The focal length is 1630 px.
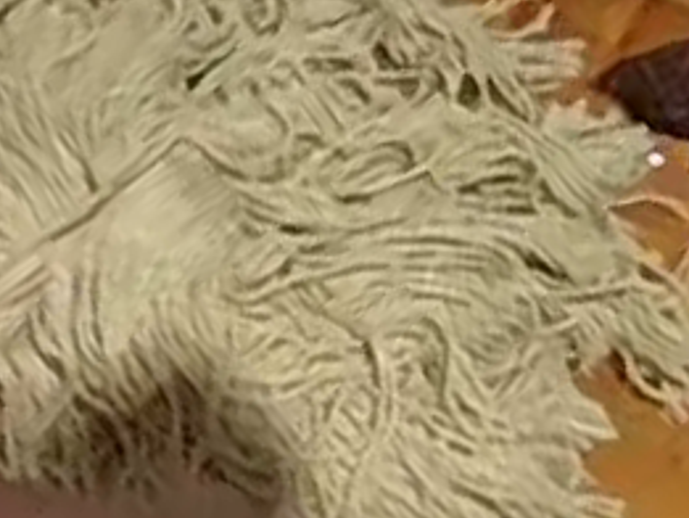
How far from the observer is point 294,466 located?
404mm

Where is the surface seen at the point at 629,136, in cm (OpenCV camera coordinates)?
(9.3, -4.0, 52.9)

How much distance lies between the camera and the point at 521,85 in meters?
0.55

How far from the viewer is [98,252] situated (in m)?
0.43

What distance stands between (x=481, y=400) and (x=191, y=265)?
0.08 metres

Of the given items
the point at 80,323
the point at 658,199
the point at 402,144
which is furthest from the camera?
the point at 658,199

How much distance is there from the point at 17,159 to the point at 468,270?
131mm

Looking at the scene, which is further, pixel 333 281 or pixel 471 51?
pixel 471 51

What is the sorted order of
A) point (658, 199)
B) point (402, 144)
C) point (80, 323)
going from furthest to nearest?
point (658, 199)
point (402, 144)
point (80, 323)

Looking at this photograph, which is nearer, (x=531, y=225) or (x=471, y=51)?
(x=531, y=225)

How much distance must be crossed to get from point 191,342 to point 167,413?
0.74 inches

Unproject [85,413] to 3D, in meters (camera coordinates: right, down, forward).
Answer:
(-0.066, 0.039, 0.418)

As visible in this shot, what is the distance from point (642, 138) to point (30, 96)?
0.20m

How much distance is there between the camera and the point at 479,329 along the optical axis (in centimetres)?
42.8

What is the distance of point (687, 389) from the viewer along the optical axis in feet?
1.53

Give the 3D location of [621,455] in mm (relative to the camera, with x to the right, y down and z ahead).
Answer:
(78, 55, 455)

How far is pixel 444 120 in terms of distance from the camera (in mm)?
479

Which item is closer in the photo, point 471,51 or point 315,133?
point 315,133

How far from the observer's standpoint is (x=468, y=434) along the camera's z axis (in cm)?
41.6

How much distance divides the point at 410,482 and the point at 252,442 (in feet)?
0.13

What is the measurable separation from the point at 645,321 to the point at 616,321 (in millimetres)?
11

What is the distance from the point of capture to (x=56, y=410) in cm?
42.1

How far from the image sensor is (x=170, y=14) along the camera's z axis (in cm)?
49.4
